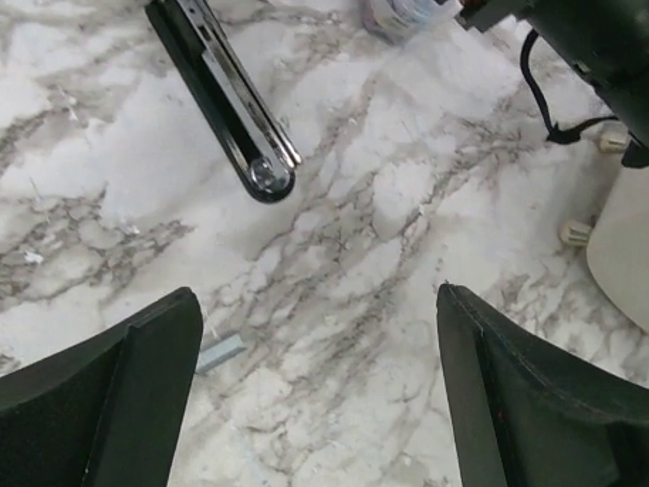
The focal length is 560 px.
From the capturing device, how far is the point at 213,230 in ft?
1.198

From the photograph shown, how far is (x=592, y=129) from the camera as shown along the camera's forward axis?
0.576 m

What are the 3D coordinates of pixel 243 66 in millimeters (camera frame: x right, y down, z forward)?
(-52, -115, 361)

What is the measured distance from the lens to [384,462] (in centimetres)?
40.6

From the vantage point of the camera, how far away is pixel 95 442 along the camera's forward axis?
3.41 inches

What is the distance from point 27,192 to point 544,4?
0.283 m

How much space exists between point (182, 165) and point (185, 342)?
244 mm

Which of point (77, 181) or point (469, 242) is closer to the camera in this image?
point (77, 181)

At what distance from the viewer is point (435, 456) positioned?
0.428 metres

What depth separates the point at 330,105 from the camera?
1.378 feet

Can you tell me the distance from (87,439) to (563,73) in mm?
594

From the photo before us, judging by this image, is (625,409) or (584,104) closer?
(625,409)

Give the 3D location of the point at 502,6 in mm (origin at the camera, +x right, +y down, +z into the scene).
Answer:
(76, -102, 232)

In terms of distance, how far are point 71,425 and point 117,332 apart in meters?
0.033

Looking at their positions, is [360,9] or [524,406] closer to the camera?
[524,406]

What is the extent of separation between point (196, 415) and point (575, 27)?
0.294 meters

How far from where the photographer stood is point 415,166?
45.3 centimetres

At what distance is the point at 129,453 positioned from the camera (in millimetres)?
100

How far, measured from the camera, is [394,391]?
417 millimetres

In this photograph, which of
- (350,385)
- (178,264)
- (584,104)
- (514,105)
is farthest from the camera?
(584,104)

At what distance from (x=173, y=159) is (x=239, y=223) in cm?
5.9

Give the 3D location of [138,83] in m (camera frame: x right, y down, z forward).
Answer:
(-0.117, -0.101, 0.353)

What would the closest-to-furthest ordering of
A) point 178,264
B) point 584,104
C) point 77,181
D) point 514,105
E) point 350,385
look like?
point 77,181, point 178,264, point 350,385, point 514,105, point 584,104
